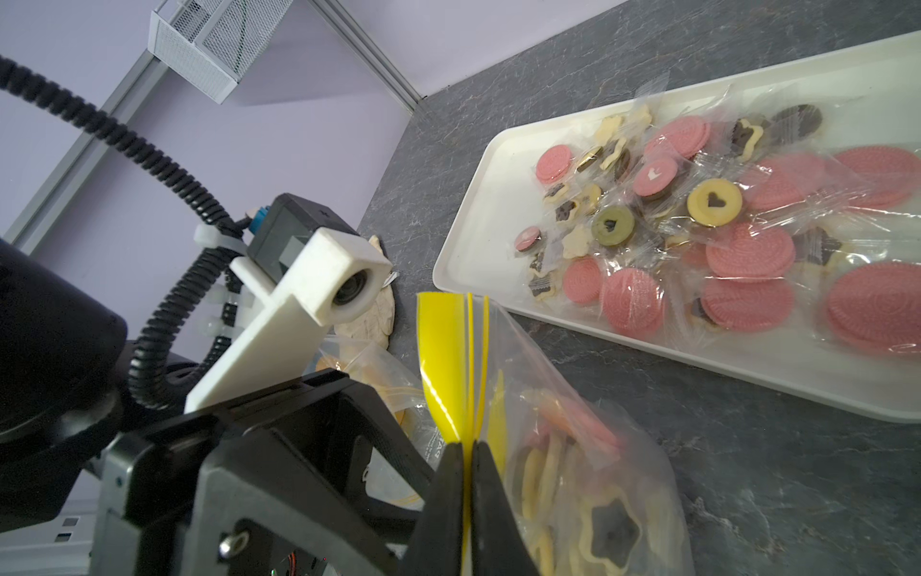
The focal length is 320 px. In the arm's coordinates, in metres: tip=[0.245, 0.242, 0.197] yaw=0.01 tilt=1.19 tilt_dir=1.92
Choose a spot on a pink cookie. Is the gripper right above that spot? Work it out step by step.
Pink cookie: pixel (753, 258)
Spot straight below the gripper: (642, 495)
Error right in the image ≈ 0.106 m
Error up in the image ≈ 0.115 m
Image right, in the arm's axes = (cos(yaw), sin(yaw)) = (cos(0.01), sin(0.01)) = (1.000, 0.010)
Image up, in the arm's axes = (-sin(yaw), cos(yaw)) = (-0.010, 1.000)
Move = error right × image right + error up × image up = 0.106 × (1.000, 0.010) + 0.115 × (-0.010, 1.000) = (0.105, 0.116) m
Goal = tip + move = (0.245, 0.242) + (0.105, 0.116) = (0.350, 0.358) m
Distance to move = √(0.105² + 0.116²) = 0.156 m
Lined up (within 0.02 m)? 0.156 ≥ 0.02, so no
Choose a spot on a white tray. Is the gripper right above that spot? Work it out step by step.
White tray: pixel (778, 358)
Spot straight below the gripper: (642, 495)
Error right in the image ≈ 0.096 m
Error up in the image ≈ 0.062 m
Image right, in the arm's axes = (cos(yaw), sin(yaw)) = (cos(0.01), sin(0.01)) = (1.000, 0.010)
Image up, in the arm's axes = (-sin(yaw), cos(yaw)) = (-0.010, 1.000)
Move = error right × image right + error up × image up = 0.096 × (1.000, 0.010) + 0.062 × (-0.010, 1.000) = (0.095, 0.063) m
Goal = tip + move = (0.245, 0.242) + (0.095, 0.063) = (0.340, 0.305) m
Distance to move = √(0.095² + 0.063²) = 0.114 m
Lined up (within 0.02 m)? 0.114 ≥ 0.02, so no
